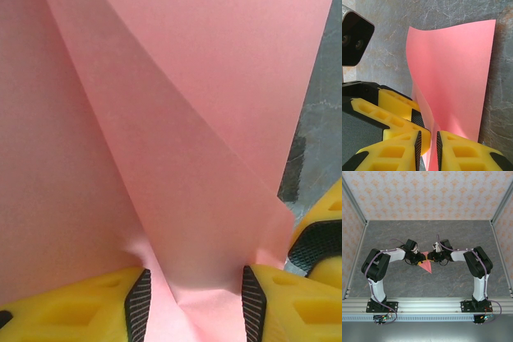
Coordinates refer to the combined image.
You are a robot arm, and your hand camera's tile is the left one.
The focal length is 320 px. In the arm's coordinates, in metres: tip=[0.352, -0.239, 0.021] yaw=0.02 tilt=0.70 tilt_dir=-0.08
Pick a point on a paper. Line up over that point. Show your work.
Paper: pixel (178, 84)
Going straight down, the gripper lands at: (182, 266)
Error right in the picture ≈ 0.004 m
Error up in the picture ≈ 0.054 m
Picture right, in the arm's axes = (cos(yaw), sin(yaw)) = (cos(0.02), sin(0.02)) = (1.000, 0.020)
Picture up, in the arm's axes = (-sin(yaw), cos(yaw)) = (-0.020, 1.000)
Move = error right × picture right + error up × picture up = 0.004 × (1.000, 0.020) + 0.054 × (-0.020, 1.000) = (0.003, 0.054) m
Goal = tip + move = (0.352, -0.239) + (0.003, 0.054) = (0.355, -0.185) m
Length of the move = √(0.003² + 0.054²) = 0.054 m
Lined up to begin with (within 0.02 m)? 0.054 ≥ 0.02, so no
